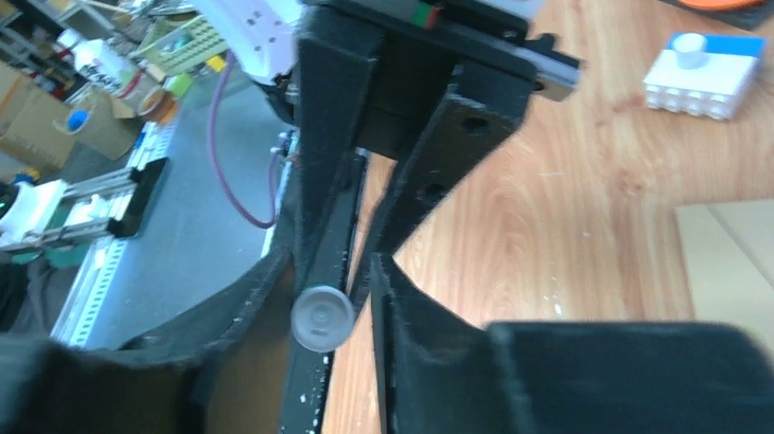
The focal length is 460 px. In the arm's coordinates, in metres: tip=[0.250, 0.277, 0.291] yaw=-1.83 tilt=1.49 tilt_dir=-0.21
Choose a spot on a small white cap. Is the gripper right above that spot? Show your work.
Small white cap: at (324, 308)
Where the gripper would land: (365, 286)
Offset right in the picture: about 0.000 m
Offset up in the picture: about -0.018 m
Picture right, in the arm's axes = (cos(yaw), sin(yaw)) = (cos(-1.83), sin(-1.83)) = (-0.256, -0.967)
Picture up, in the arm's axes = (-sin(yaw), cos(yaw)) = (0.967, -0.256)
Move = offset right * picture right + offset up * picture up = 0.000 * (-0.256, -0.967) + (-0.018) * (0.967, -0.256) = (-0.017, 0.005) m
Goal = tip + move = (0.250, 0.277) + (-0.017, 0.005) = (0.233, 0.282) m
Distance to move = sqrt((-0.017)^2 + 0.005^2) = 0.018 m
Lined up (within 0.02 m)? 0.018 < 0.02, so yes
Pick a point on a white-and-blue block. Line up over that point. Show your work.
White-and-blue block: at (699, 79)
Where the gripper would land: (365, 286)
Offset right in the picture: about 0.199 m
Offset up in the picture: about 0.222 m
Picture right, in the arm's axes = (cos(yaw), sin(yaw)) = (cos(-1.83), sin(-1.83)) = (-0.256, -0.967)
Picture up, in the arm's axes = (-sin(yaw), cos(yaw)) = (0.967, -0.256)
Move = offset right * picture right + offset up * picture up = 0.199 * (-0.256, -0.967) + 0.222 * (0.967, -0.256) = (0.164, -0.249) m
Goal = tip + move = (0.250, 0.277) + (0.164, -0.249) = (0.414, 0.028) m
Distance to move = sqrt(0.164^2 + (-0.249)^2) = 0.298 m
Already lined up (within 0.02 m)? 0.298 >= 0.02, so no
